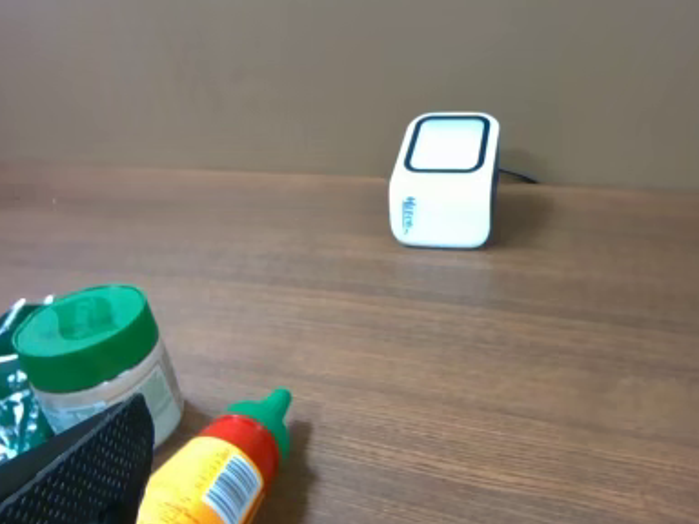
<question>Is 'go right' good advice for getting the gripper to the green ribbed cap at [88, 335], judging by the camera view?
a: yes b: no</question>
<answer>b</answer>
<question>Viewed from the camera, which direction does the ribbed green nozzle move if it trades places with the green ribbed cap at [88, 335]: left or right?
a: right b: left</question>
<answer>b</answer>
